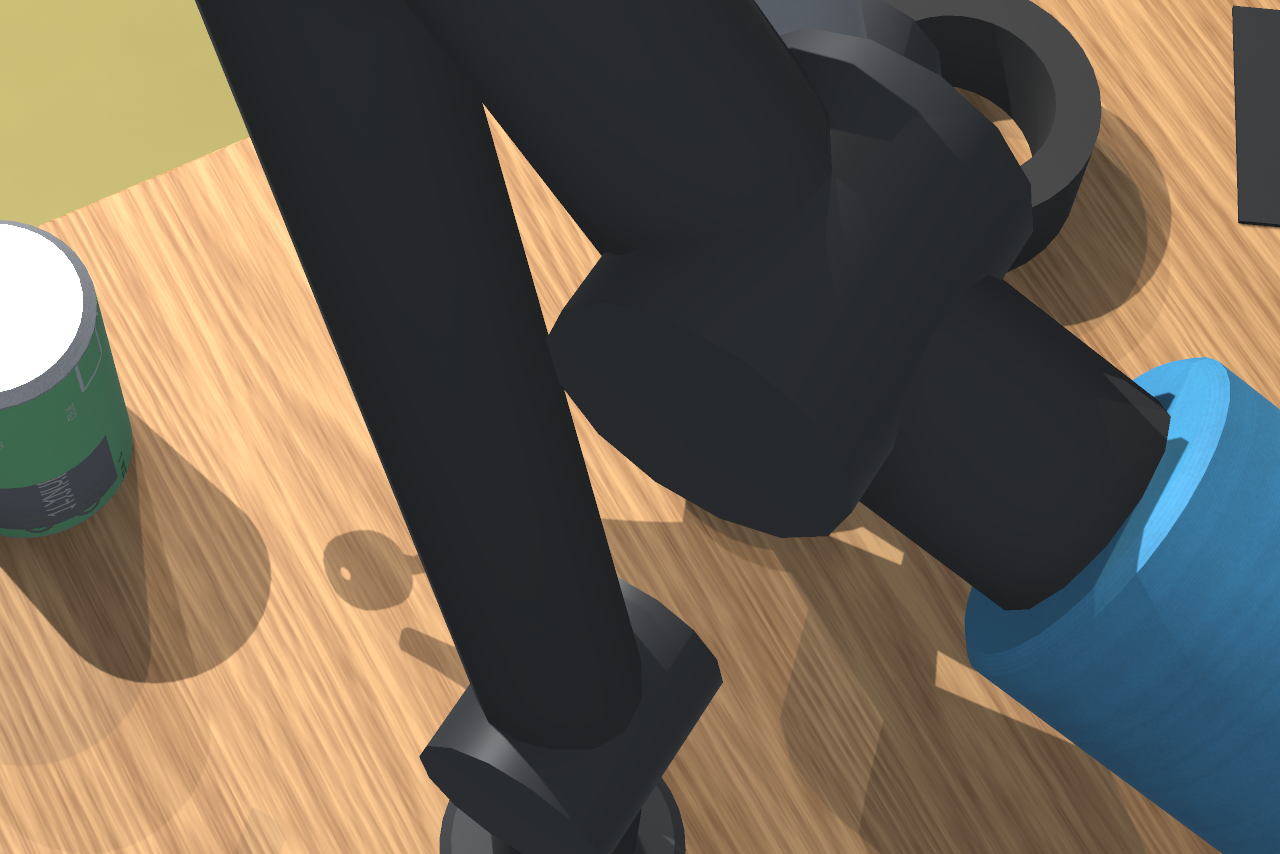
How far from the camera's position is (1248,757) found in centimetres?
48.2

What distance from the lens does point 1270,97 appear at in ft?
3.590

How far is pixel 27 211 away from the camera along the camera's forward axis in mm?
1736

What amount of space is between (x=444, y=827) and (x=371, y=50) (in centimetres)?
44.1

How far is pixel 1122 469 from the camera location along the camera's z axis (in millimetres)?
481

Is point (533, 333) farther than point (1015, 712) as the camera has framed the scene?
No

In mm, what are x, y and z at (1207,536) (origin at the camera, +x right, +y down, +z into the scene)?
(100, 19, 471)

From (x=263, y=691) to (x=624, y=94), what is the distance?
1.800 ft

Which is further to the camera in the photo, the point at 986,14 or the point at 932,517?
the point at 986,14

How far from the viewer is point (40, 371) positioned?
0.889 m

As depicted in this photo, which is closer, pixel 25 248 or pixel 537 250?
pixel 25 248

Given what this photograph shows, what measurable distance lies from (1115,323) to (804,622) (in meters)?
0.180

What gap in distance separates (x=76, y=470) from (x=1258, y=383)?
1.476ft

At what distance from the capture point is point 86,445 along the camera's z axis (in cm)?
93.9

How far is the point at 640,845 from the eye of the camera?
0.903 meters

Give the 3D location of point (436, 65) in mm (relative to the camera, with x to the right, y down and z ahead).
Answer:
(-41, -72, 535)

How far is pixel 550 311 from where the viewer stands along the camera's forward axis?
1.035 meters

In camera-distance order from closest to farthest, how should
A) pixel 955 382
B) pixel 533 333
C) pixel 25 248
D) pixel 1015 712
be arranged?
pixel 955 382 < pixel 533 333 < pixel 25 248 < pixel 1015 712

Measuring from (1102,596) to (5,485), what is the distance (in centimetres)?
55.5

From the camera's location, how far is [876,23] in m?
0.871

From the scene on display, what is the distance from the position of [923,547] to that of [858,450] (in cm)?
4.4

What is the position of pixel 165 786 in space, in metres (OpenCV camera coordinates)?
(-0.167, 0.127, 0.941)

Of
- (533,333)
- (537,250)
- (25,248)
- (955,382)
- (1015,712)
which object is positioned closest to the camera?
(955,382)
